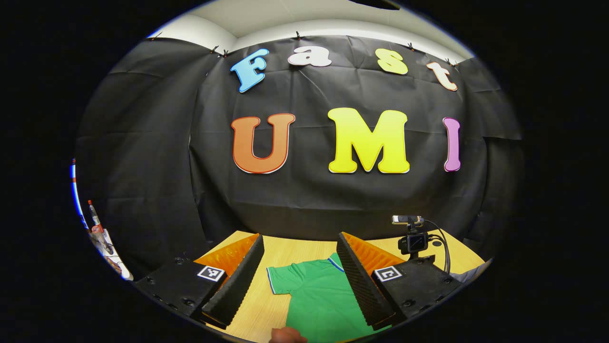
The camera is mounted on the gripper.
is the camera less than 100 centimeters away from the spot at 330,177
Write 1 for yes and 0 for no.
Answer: 1
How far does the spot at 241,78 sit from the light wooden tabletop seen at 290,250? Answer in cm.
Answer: 101.4 centimeters
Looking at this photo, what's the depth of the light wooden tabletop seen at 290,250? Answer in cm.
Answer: 51.1 centimeters
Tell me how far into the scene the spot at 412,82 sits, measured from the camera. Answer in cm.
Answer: 50.6 centimeters
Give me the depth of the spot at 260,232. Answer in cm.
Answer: 65.1 centimeters
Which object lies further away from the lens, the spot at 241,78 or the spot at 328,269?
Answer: The spot at 241,78
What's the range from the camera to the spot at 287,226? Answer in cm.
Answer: 61.8 centimeters
